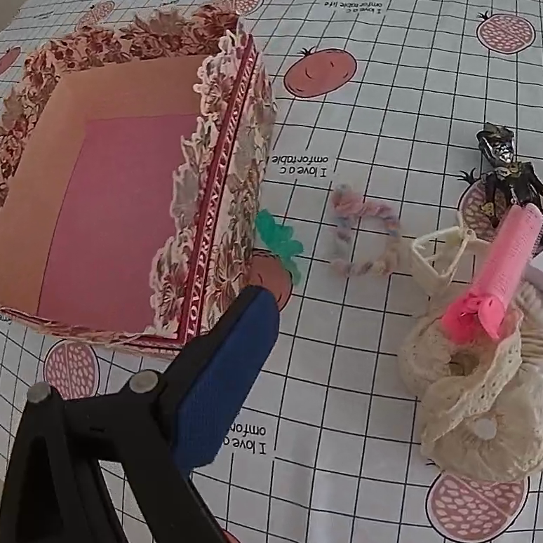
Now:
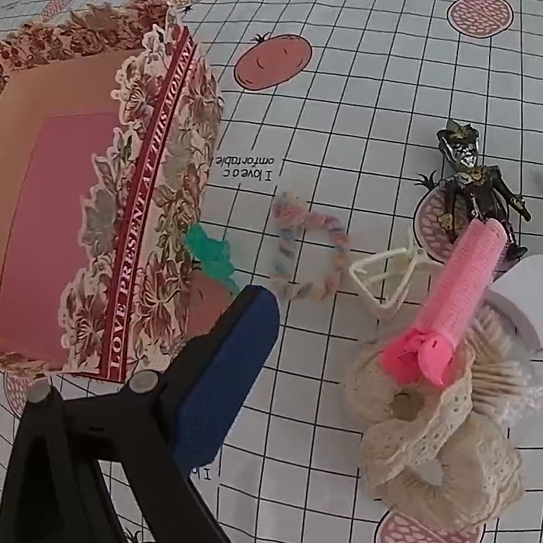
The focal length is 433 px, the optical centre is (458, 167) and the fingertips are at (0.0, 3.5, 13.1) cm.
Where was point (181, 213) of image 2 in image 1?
[246, 202]
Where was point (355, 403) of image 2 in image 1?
[415, 366]
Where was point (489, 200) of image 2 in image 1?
[525, 191]
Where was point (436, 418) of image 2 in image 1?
[493, 368]
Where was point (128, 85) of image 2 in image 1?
[208, 81]
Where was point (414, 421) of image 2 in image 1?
[471, 375]
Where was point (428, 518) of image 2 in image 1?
[481, 472]
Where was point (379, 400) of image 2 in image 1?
[438, 360]
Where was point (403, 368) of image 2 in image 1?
[461, 329]
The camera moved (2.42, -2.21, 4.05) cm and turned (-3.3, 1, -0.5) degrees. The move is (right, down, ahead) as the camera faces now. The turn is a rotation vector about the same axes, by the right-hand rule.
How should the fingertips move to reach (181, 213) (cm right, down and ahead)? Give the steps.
In image 1: (246, 202)
Lens distortion: too large to triangulate
Depth ≈ 23.7 cm
Right of the camera ≈ -17.9 cm
Down from the camera ≈ 3.0 cm
Offset = (right, down, depth) − fingertips = (-17.9, 3.0, 23.7) − (0.0, 3.5, 13.1) = (-17.9, -0.5, 10.6) cm
Would closing now pinch that exact spot? no
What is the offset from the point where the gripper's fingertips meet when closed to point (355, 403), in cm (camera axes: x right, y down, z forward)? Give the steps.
In image 1: (415, 366)
Lens distortion: too large to triangulate
Depth ≈ 20.0 cm
Right of the camera ≈ -5.5 cm
Down from the camera ≈ 12.5 cm
Offset = (right, down, depth) − fingertips = (-5.5, 12.5, 20.0) − (0.0, 3.5, 13.1) = (-5.5, 9.0, 6.9) cm
Would closing now pinch that exact spot? no
